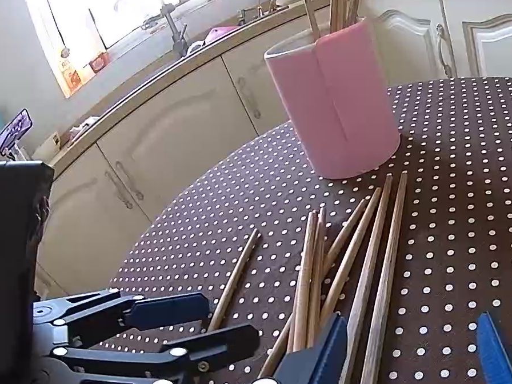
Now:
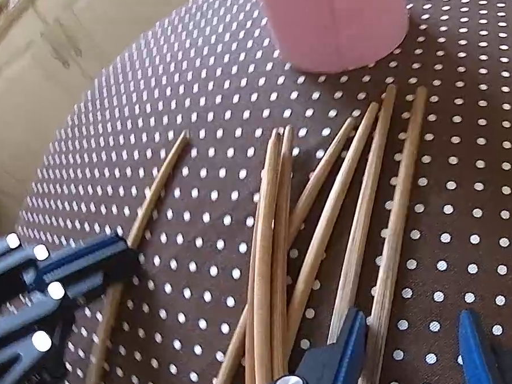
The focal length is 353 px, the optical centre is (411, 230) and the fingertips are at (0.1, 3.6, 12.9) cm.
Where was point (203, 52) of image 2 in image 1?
[259, 175]
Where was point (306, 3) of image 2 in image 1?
[326, 127]
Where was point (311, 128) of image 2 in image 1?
[338, 210]
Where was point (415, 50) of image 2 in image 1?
[405, 154]
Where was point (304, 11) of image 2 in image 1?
[325, 133]
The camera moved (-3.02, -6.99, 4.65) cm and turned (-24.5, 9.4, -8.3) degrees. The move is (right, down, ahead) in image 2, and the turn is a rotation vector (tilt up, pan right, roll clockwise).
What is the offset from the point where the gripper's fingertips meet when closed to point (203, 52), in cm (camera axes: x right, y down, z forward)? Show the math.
Same point in image 1: (259, 175)
Lens distortion: too large to triangulate
Depth by eye ~ 16.8 cm
Right of the camera ~ -12.8 cm
Down from the camera ~ -10.9 cm
From the fingertips = (right, down, depth) - fingertips = (-12.8, -10.9, 16.8) - (0.1, 3.6, 12.9) = (-12.9, -14.5, 3.9) cm
Between the fingers? no
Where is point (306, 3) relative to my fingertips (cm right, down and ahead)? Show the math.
Same point in image 1: (326, 127)
Lens distortion: too large to triangulate
Depth by eye ~ 11.4 cm
Right of the camera ~ -4.2 cm
Down from the camera ~ -9.0 cm
From the fingertips = (right, down, depth) - fingertips = (-4.2, -9.0, 11.4) - (0.1, 3.6, 12.9) = (-4.3, -12.6, -1.5) cm
Between the fingers? no
